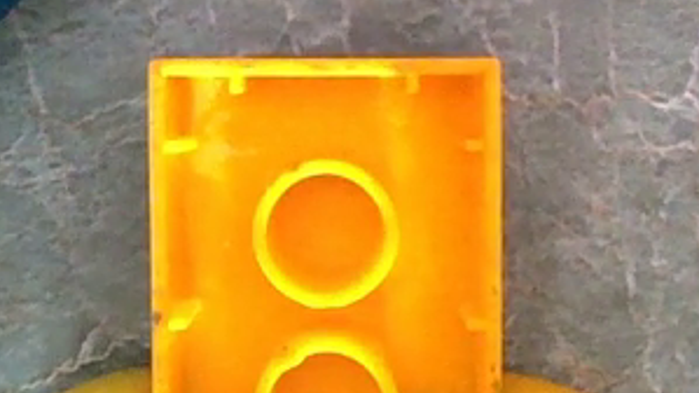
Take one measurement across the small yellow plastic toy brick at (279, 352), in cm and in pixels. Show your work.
Physical size ≈ 3.1 cm
Edge pixels: (155, 352), (499, 352)
Size in the image = 499 - 155 = 344 px
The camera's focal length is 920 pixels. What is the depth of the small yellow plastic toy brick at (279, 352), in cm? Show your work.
Distance from the camera = focal length · physical size / size in the image = 920 · 3.1 / 344 = 8.3 cm
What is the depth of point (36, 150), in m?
0.097
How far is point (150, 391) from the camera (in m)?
0.085
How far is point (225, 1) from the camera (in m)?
0.096
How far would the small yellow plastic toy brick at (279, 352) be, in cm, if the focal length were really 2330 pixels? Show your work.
Distance from the camera = focal length · physical size / size in the image = 2330 · 3.1 / 344 = 21.0 cm
